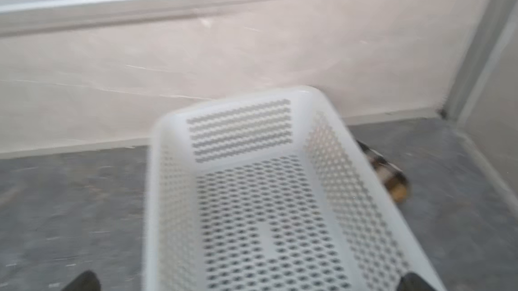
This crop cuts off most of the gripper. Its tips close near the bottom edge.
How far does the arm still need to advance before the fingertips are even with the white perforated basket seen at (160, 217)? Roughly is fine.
0.19 m.
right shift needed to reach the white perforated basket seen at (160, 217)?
No.
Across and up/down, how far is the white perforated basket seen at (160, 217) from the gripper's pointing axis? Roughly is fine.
0.11 m to the left / 0.16 m down.
